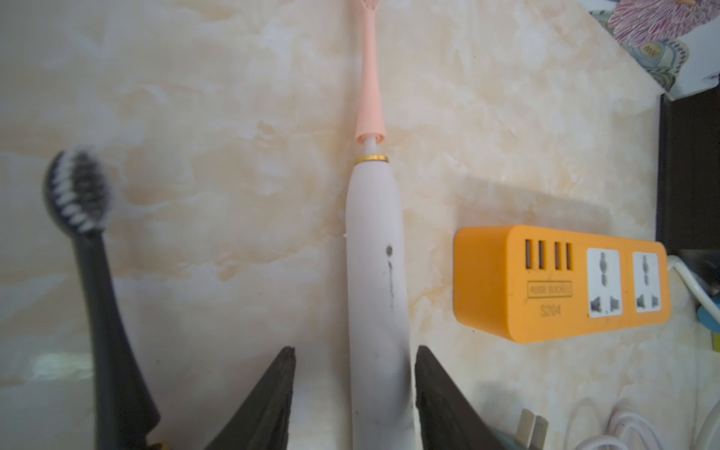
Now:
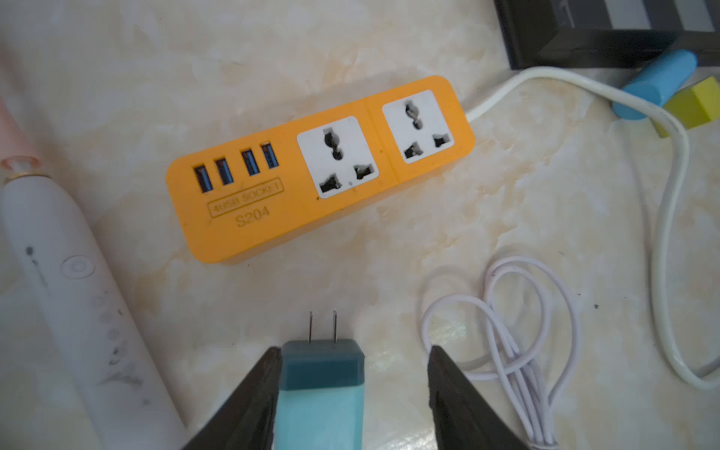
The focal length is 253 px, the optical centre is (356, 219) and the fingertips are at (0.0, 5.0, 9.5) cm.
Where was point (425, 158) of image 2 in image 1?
[645, 313]
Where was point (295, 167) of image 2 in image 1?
[581, 277]
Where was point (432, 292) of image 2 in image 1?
[579, 419]
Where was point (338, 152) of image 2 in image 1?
[604, 278]
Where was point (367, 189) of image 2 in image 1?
[613, 323]
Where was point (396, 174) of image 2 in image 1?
[630, 318]
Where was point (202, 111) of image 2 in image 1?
[482, 164]
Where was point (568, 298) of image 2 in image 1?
out of view
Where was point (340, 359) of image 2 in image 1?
out of view
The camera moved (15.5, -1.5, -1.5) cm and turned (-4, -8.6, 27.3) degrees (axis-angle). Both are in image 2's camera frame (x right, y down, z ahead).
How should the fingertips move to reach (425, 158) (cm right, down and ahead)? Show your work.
Match in image 1: (645, 313)
Lens distortion: small
Corrected for the turn = (645, 313) rotated by (4, 8.6, -27.3) degrees = (760, 130)
Shift in x = 760 - 425 = 335 px
Pixels from centre = 760 - 356 = 404 px
Depth = (focal length × move right - pixels from centre × move ahead) / shift = (253 × 15.5 - 404 × (-1.5)) / 335 = (3921.5 - (-606)) / 335 = 4527.5 / 335 = 13.5 cm
Right of the camera ≈ 3.7 cm
Down from the camera ≈ -3.0 cm
From the fingertips = (right, down, depth) - fingertips = (3.7, -3.0, 13.5) - (0.0, 5.0, 9.5) = (3.7, -8.0, 4.0) cm
Is that point where the fingertips would close? no
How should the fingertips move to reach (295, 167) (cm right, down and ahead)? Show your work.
Match in image 1: (581, 277)
Lens distortion: small
Corrected for the turn = (581, 277) rotated by (4, 8.6, -27.3) degrees = (657, 130)
Shift in x = 657 - 295 = 362 px
Pixels from centre = 657 - 356 = 301 px
Depth = (focal length × move right - pixels from centre × move ahead) / shift = (253 × 15.5 - 301 × (-1.5)) / 362 = (3921.5 - (-451.5)) / 362 = 4373 / 362 = 12.1 cm
Right of the camera ≈ -2.9 cm
Down from the camera ≈ -2.3 cm
From the fingertips = (right, down, depth) - fingertips = (-2.9, -2.3, 12.1) - (0.0, 5.0, 9.5) = (-2.9, -7.3, 2.6) cm
Is that point where the fingertips would close? no
